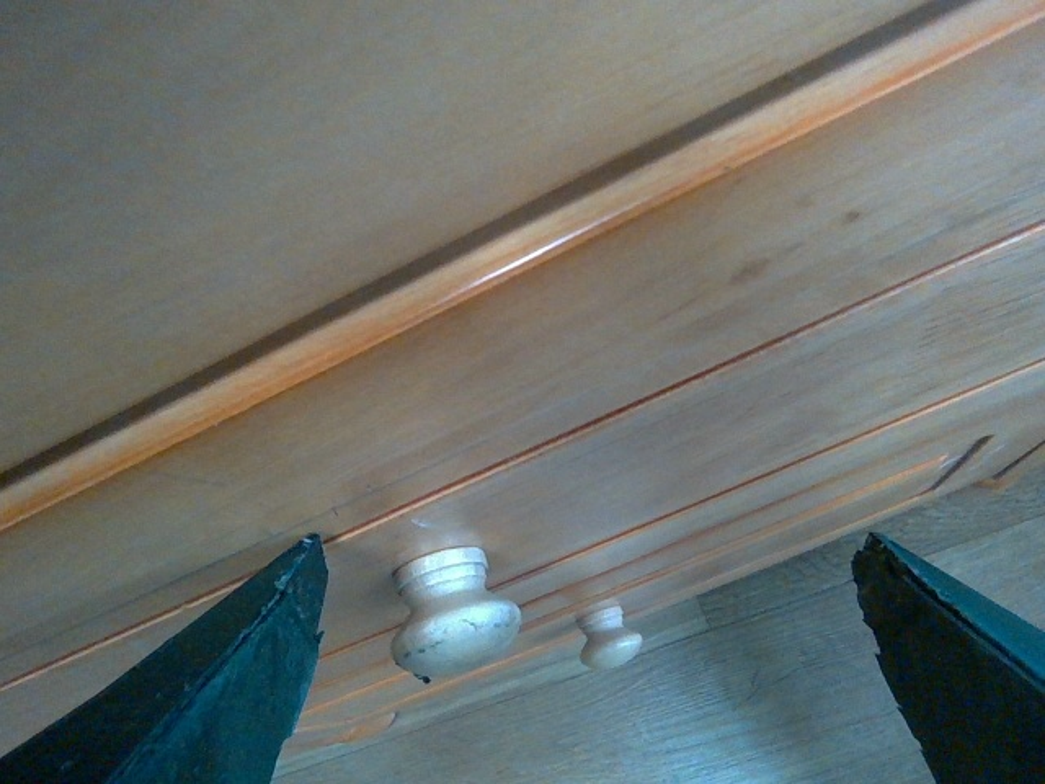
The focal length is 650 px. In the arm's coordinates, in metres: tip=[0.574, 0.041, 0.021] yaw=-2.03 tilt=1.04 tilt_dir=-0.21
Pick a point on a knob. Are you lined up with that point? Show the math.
Knob: pixel (451, 608)
Going straight down, the gripper lands at: (752, 681)
Gap right in the image ~ -0.026 m
Gap up in the image ~ -0.007 m (as if seen from straight overhead; perspective puts the point's pixel above the landing spot)
Image right, in the arm's axes = (cos(yaw), sin(yaw)) = (cos(-2.03), sin(-2.03)) = (-0.443, -0.896)
Image up, in the arm's axes = (-sin(yaw), cos(yaw)) = (0.896, -0.443)
Move = gap right * image right + gap up * image up = -0.026 * (-0.443, -0.896) + (-0.007) * (0.896, -0.443) = (0.005, 0.026) m
Target = tip + move = (0.574, 0.041) + (0.005, 0.026) = (0.579, 0.067) m
Distance to move = sqrt(0.005**2 + 0.026**2) = 0.026 m
Lined up (within 0.02 m)? 0.026 >= 0.02, so no
